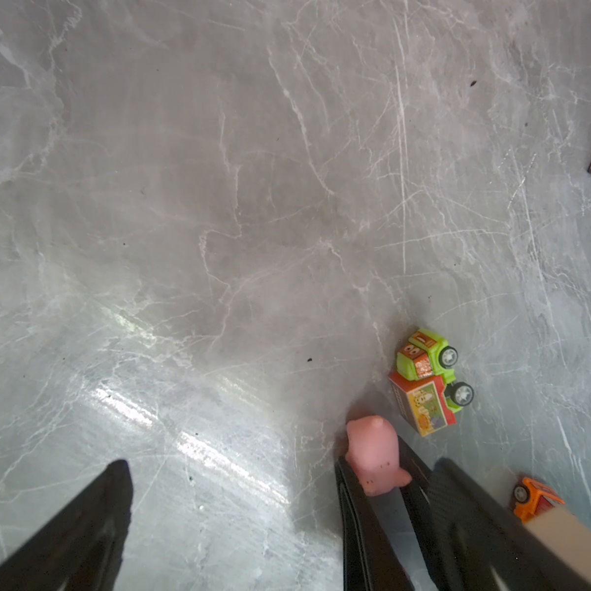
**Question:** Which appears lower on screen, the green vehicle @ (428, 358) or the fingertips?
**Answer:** the fingertips

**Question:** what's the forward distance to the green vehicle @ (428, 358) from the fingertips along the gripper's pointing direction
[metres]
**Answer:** 0.093

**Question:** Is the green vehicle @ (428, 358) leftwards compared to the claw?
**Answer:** nope

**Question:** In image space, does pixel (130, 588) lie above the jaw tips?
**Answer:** nope

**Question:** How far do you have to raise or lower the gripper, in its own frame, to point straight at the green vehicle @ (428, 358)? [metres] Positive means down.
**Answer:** 0.032

